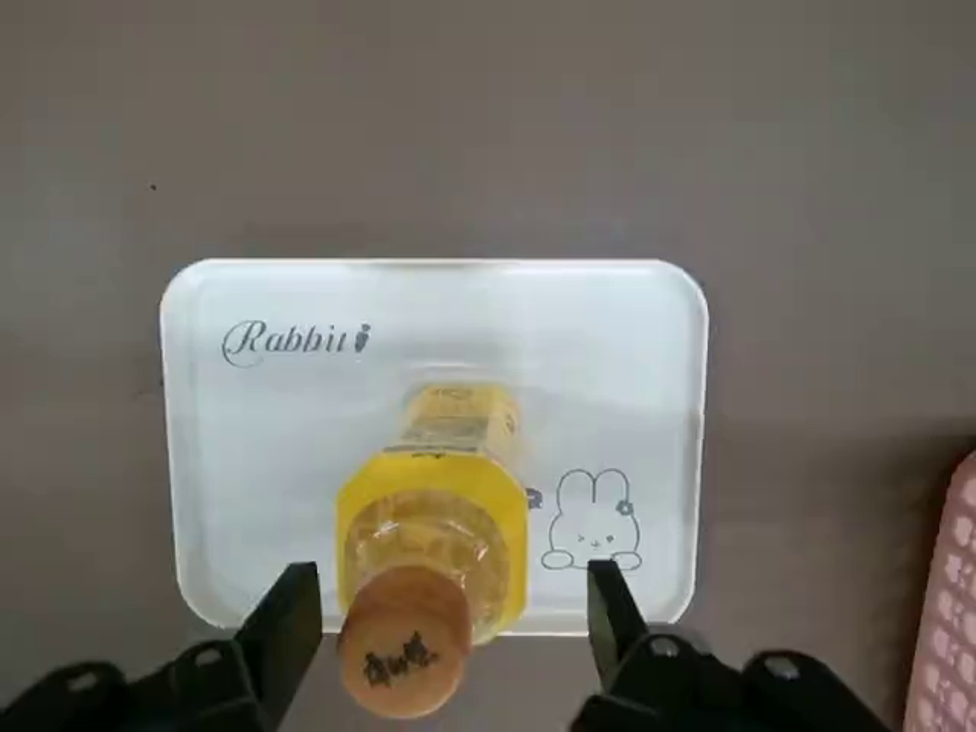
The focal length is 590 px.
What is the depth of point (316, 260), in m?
0.332
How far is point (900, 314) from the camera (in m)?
0.329
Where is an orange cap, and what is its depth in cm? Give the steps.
Position in the image: (404, 639)
Edges: (339, 642), (470, 642)
Span in pixels = 470 - 339 = 131 px
True span ~ 3.0 cm
Depth = focal length * true span / span in pixels = 590 * 3.0 / 131 = 13.5 cm
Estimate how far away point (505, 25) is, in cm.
31.4
